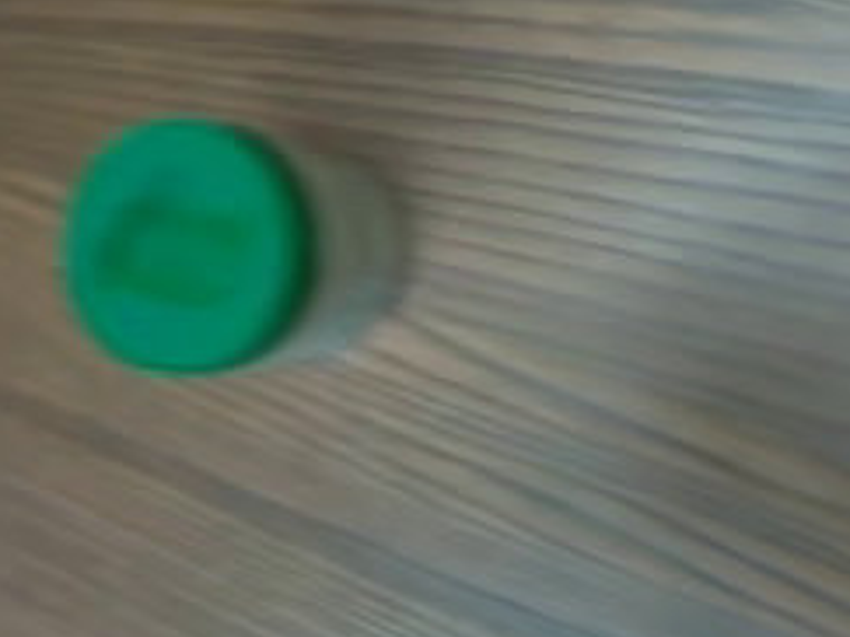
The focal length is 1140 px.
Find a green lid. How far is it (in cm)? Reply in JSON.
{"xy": [190, 260], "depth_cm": 28.2}
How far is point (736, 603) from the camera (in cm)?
31.9
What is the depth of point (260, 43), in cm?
37.3
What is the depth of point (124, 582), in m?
0.380
